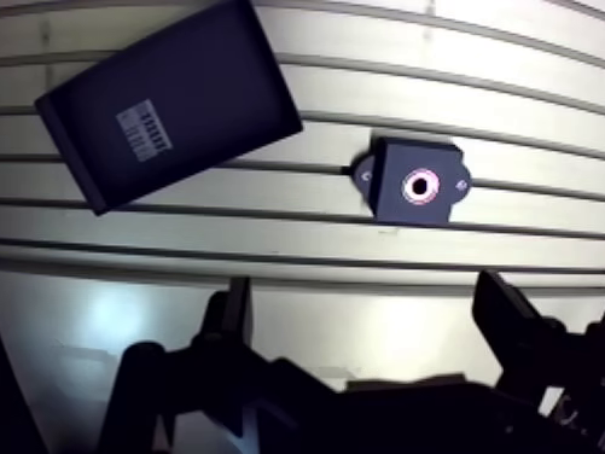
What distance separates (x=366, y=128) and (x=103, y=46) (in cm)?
24.9

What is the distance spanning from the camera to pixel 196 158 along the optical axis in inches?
16.06

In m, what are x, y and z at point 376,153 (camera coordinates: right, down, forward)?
(0.067, -0.066, 0.415)

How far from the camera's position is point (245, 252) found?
465mm

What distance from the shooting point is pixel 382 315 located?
0.50m

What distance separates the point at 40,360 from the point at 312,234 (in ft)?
1.26

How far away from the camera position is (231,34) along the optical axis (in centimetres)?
36.3

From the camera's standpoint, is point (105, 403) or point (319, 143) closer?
point (319, 143)

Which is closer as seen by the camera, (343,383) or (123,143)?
(123,143)

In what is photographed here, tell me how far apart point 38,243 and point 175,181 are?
0.20m

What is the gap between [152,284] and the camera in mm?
461

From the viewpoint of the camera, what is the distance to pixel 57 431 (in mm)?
575

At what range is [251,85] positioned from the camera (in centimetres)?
38.5

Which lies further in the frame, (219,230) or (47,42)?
(219,230)

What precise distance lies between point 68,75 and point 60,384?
39.7 cm

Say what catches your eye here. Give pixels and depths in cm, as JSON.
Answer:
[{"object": "dark tray", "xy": [222, 85], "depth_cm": 38.2}, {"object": "table", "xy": [523, 114], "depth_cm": 41.3}, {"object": "housing", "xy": [393, 196], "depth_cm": 41.9}]

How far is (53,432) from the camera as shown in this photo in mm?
576

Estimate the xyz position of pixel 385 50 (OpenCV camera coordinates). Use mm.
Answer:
(74, -154, 380)
